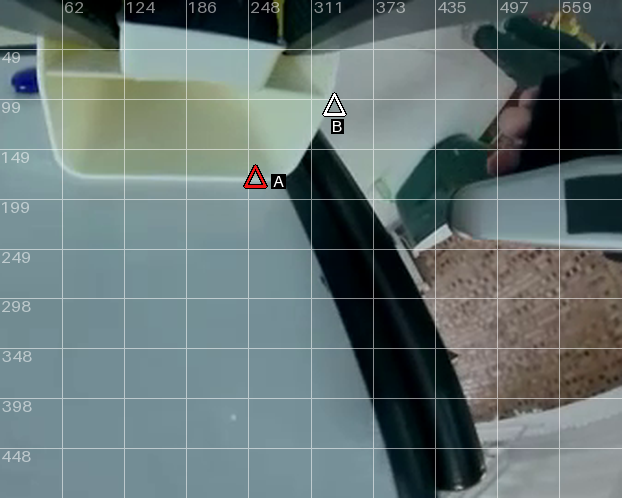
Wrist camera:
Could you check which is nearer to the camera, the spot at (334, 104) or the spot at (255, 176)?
the spot at (255, 176)
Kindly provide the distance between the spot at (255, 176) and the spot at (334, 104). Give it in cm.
about 159.4 centimetres
